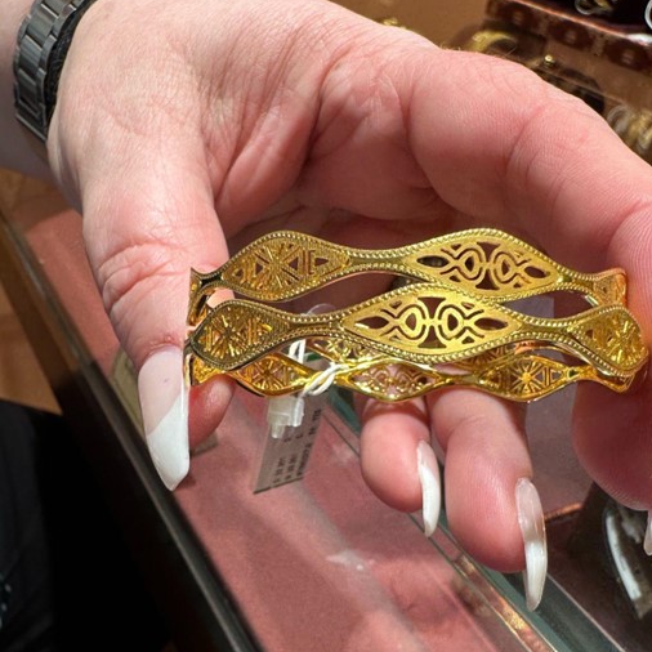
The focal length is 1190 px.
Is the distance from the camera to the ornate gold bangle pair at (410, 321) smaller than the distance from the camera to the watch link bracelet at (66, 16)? yep
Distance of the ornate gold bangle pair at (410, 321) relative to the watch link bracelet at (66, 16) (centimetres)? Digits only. 9.0
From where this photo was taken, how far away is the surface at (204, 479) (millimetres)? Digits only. 284
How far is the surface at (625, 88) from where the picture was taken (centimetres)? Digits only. 44.1
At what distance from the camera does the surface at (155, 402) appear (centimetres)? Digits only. 18.1
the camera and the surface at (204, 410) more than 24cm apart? nope
